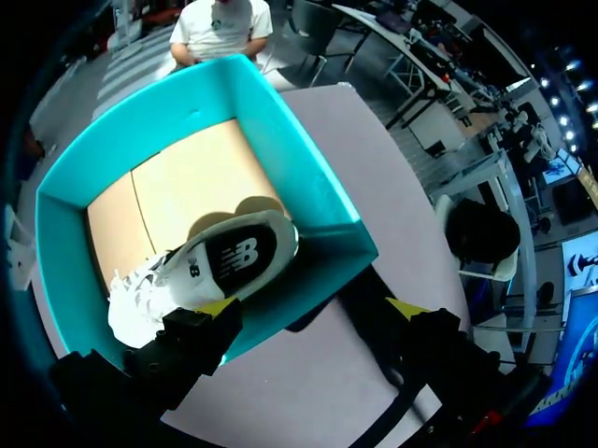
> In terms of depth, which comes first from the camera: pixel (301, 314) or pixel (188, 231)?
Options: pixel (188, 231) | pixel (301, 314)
pixel (301, 314)
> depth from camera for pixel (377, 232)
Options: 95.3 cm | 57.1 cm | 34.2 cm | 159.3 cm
34.2 cm
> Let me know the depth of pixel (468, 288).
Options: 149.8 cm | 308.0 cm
149.8 cm
